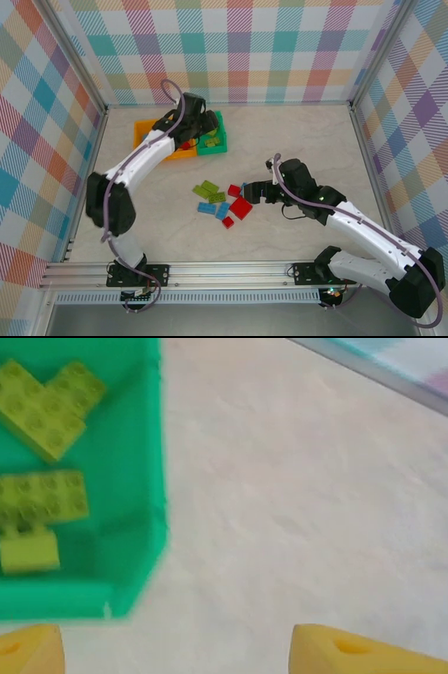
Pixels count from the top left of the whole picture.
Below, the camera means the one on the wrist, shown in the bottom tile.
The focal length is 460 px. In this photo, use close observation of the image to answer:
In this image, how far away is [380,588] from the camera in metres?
0.456

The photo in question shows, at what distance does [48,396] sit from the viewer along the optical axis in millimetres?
278

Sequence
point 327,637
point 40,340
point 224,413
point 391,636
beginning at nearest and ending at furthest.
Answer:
point 327,637 → point 40,340 → point 224,413 → point 391,636

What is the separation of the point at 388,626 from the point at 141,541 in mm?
296

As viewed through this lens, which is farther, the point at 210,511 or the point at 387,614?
the point at 387,614

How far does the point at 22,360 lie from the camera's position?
0.283 m

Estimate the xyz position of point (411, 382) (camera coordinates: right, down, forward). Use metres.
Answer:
(0.223, -0.150, 0.570)

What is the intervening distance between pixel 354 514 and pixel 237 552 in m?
0.145

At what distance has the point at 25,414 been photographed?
0.268 metres

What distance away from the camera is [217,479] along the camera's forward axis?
37.0 cm

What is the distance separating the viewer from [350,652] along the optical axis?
0.082 meters

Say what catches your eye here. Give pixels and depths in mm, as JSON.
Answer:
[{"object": "green bin", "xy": [39, 600], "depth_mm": 238}]

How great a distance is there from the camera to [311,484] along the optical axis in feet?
1.411

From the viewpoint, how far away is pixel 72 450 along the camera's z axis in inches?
11.80

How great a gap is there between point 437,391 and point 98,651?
20.44 inches

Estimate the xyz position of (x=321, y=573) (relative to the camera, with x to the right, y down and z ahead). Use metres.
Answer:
(0.083, 0.058, 0.416)

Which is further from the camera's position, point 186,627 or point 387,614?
point 387,614

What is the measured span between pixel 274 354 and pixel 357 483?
150 mm
